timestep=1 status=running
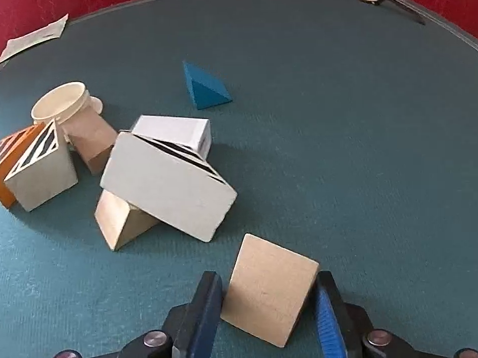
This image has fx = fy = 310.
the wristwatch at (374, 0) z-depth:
40.3 centimetres.
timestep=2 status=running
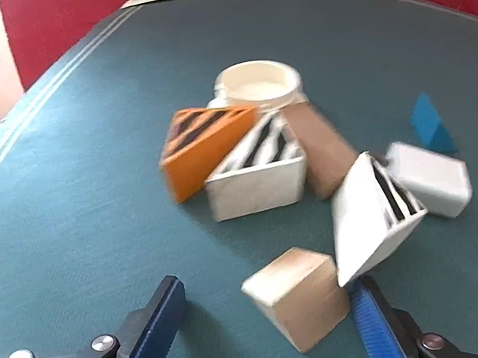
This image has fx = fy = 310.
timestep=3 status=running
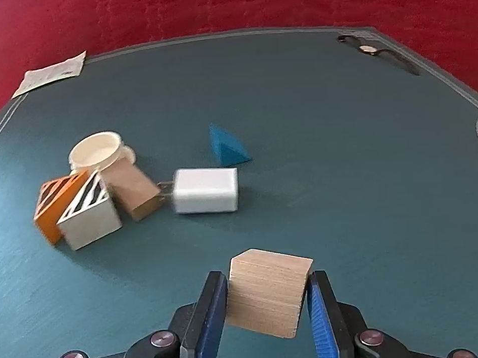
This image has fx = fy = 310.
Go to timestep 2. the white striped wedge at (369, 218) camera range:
11.2 centimetres.
